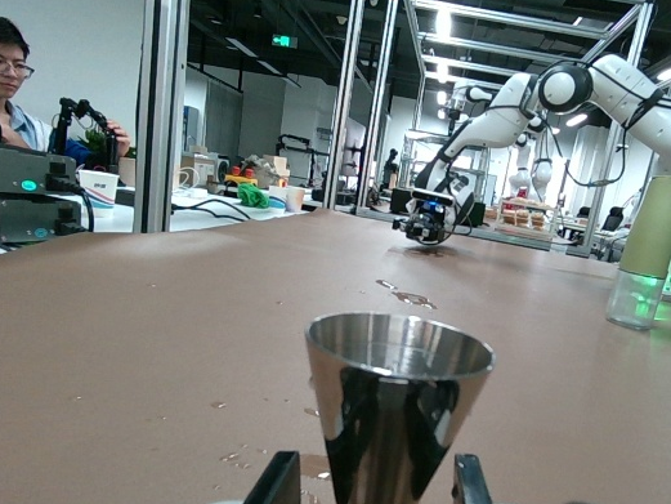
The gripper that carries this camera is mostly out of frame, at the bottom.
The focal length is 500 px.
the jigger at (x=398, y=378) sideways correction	0.3 inches to the right
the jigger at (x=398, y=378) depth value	4.0 inches
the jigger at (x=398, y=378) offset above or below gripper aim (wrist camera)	2.1 inches up
